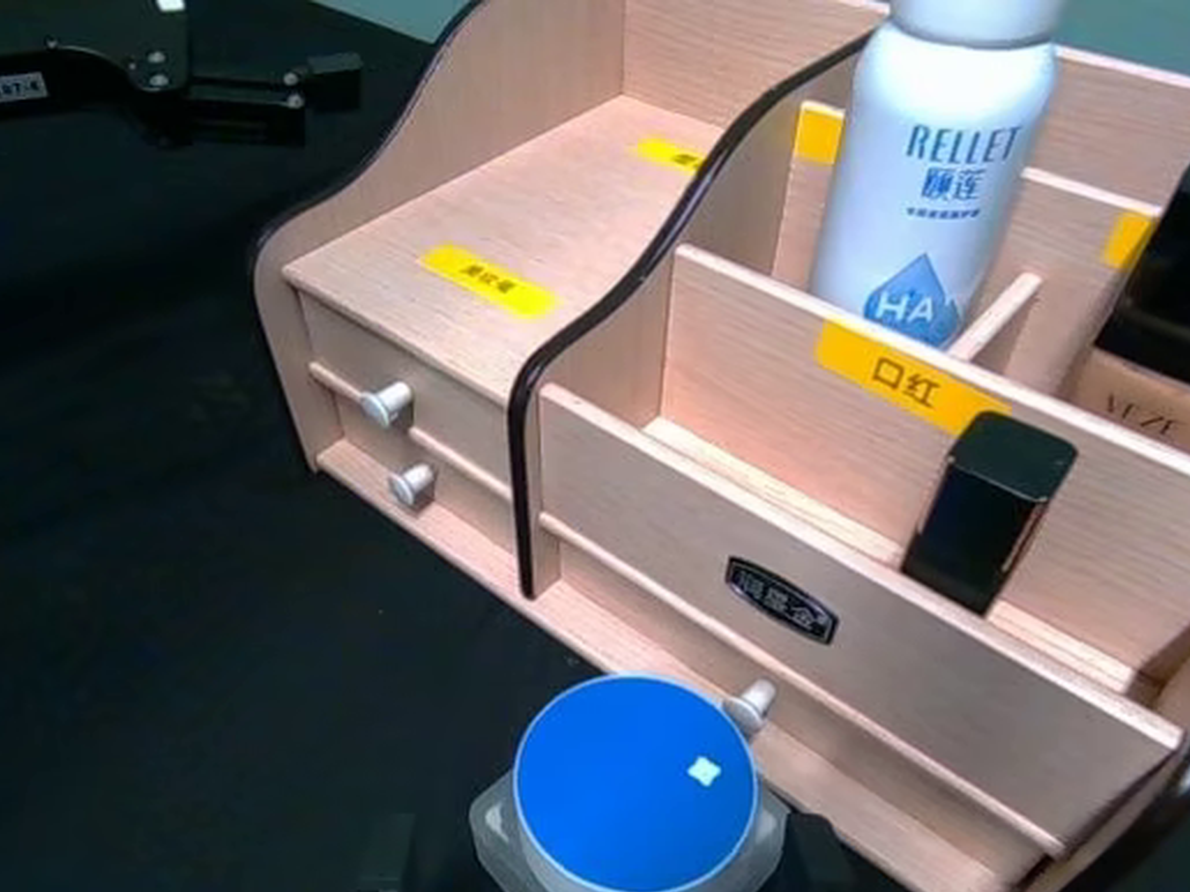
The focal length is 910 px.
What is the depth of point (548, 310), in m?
0.271
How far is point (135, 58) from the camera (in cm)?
29.2
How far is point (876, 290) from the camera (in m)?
0.231
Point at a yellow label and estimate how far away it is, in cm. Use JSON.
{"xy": [484, 278], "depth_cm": 28.3}
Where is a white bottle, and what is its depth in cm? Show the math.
Position in the image: (957, 75)
Endpoints: (848, 121), (1017, 179)
Apparent span = √((1017 - 848)² + (179 - 121)²) = 179 px
True span ≈ 4.1 cm
Depth = focal length × true span / apparent span = 910 × 4.1 / 179 = 20.8 cm
